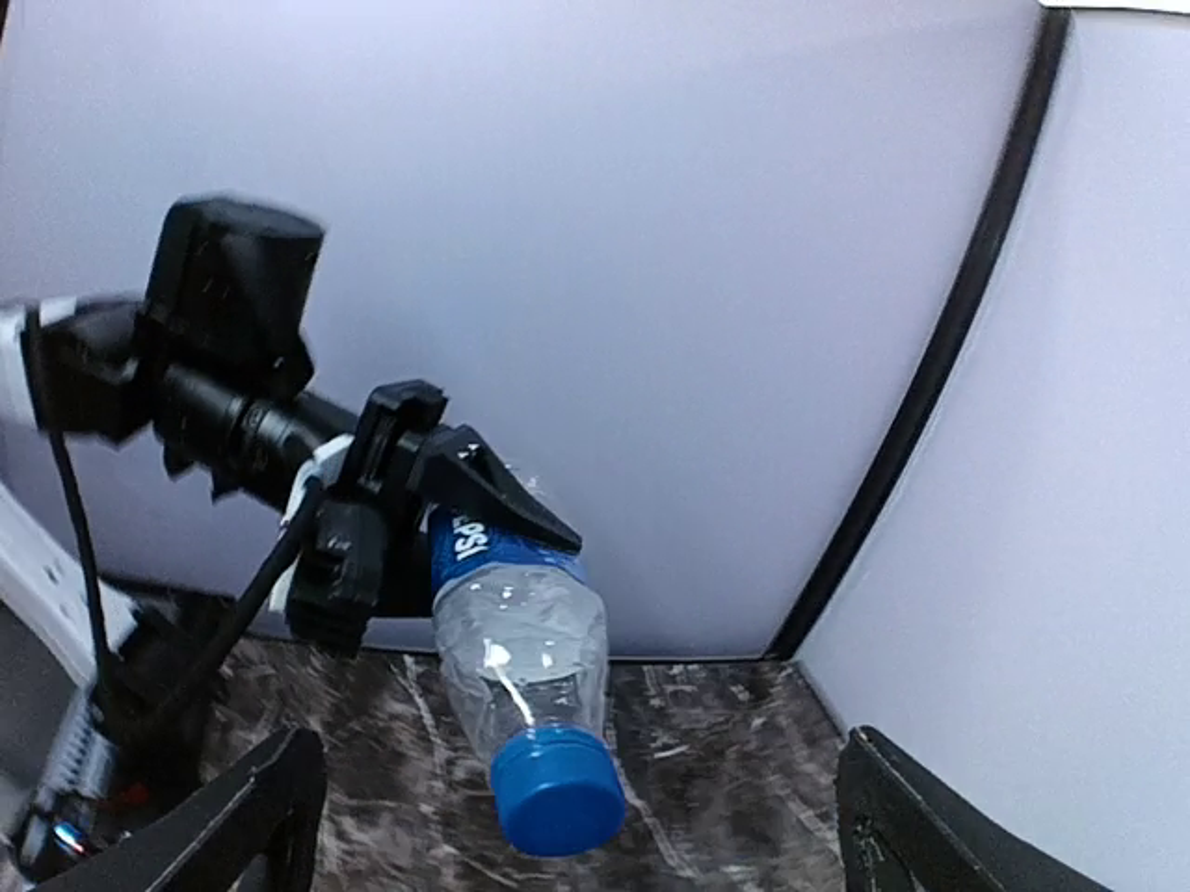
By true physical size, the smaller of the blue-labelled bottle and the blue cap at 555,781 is the blue cap.
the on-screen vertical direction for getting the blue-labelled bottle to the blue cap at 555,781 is down
